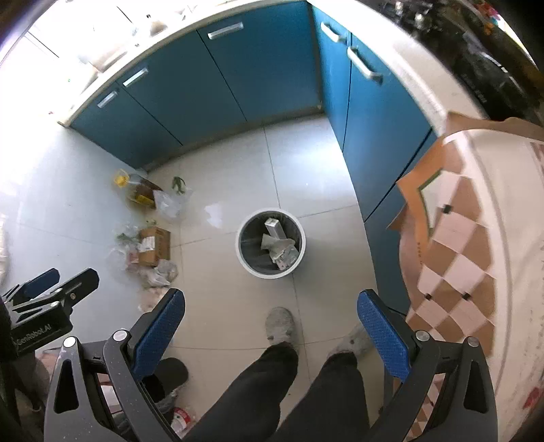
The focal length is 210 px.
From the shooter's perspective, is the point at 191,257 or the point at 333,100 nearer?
the point at 333,100

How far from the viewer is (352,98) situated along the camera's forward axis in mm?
488

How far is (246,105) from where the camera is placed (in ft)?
2.935

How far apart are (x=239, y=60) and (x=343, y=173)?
69.2 cm

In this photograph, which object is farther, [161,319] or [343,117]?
[343,117]

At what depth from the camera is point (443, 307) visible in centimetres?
21.1

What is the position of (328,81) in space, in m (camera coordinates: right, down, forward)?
(0.223, -0.580, 0.655)

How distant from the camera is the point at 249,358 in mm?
876

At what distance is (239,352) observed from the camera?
35.19 inches

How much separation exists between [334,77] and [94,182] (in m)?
1.215

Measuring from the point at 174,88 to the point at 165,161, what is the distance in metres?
0.622

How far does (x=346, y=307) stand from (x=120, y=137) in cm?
142.0

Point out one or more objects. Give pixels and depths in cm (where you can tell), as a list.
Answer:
- round white trash bin [243, 257]: 75.0 cm
- checkered cloth [456, 245]

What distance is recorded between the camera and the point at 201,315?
3.198 feet

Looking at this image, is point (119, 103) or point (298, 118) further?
point (298, 118)

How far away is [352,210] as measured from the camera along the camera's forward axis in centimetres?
90.2

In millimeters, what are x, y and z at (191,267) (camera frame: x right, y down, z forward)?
(-420, 198, 1040)

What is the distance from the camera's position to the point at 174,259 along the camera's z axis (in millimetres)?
1078
